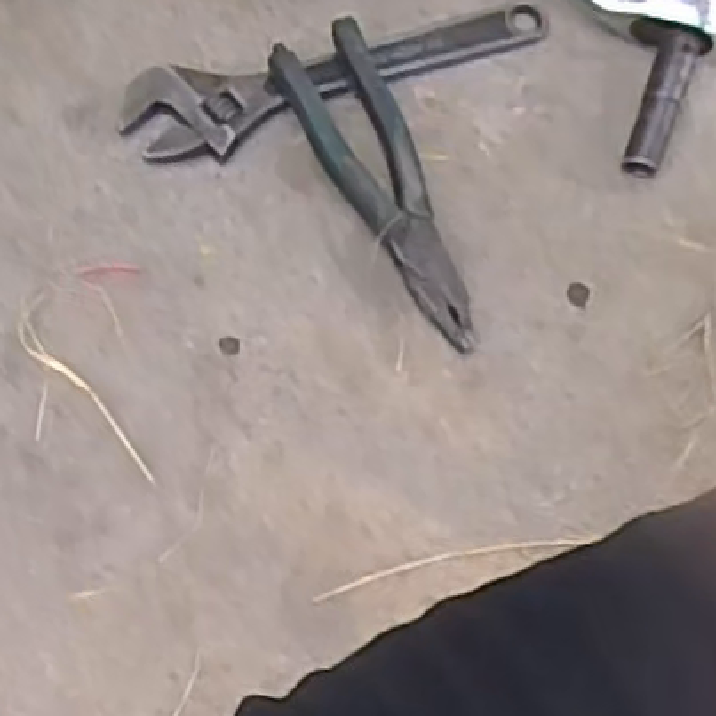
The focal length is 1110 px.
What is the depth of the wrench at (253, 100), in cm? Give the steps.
Opposite edges: (120, 111), (546, 35)
Physical size across the view ≈ 23.8 cm
Apparent size = √((546 − 120)² + (111 − 35)²) = 433 px
Depth = focal length × physical size / apparent size = 1110 × 23.8 / 433 = 61.0 cm
